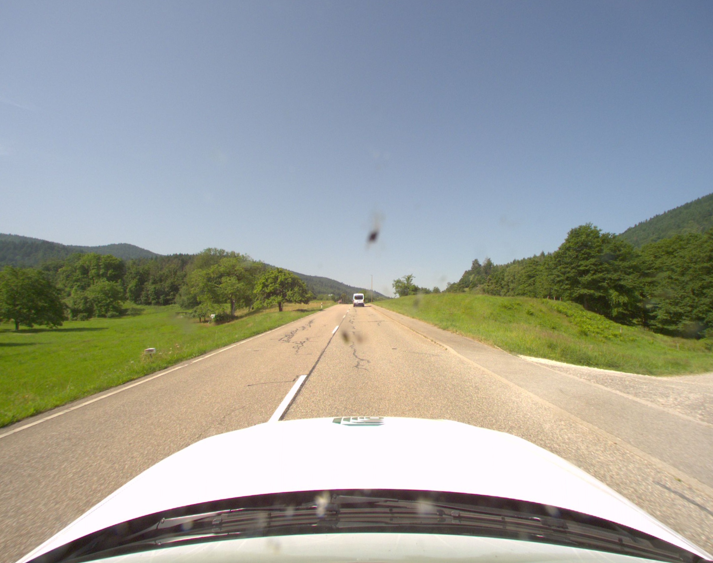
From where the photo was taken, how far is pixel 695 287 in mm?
50522

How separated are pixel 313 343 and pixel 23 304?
295 ft

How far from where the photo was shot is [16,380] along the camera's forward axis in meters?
17.8

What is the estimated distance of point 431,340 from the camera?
11.4 metres

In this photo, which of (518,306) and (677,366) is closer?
(677,366)

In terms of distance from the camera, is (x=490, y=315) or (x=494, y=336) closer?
(x=494, y=336)

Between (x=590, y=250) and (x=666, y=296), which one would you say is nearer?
(x=590, y=250)

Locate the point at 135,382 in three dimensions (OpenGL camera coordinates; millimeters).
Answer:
(-4741, -2133, -6581)

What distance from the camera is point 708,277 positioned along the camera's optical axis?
49303mm

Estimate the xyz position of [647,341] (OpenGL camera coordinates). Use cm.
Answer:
(3307, -683, -3585)

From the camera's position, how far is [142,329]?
7812 centimetres

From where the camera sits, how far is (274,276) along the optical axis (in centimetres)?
4184

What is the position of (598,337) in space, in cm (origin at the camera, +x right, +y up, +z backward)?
(2178, -507, -2839)

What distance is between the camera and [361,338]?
12.4m

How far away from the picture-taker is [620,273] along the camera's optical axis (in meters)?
55.6

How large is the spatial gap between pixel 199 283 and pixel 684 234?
292 ft

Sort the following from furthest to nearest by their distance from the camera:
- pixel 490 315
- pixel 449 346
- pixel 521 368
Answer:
pixel 490 315 > pixel 449 346 > pixel 521 368

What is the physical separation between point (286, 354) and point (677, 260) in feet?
259

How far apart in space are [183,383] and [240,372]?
1.25 meters

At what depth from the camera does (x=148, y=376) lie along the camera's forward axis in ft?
23.6

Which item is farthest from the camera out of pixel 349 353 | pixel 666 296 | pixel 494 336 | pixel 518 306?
pixel 666 296

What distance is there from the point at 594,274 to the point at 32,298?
116 m

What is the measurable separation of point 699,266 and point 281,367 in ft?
230
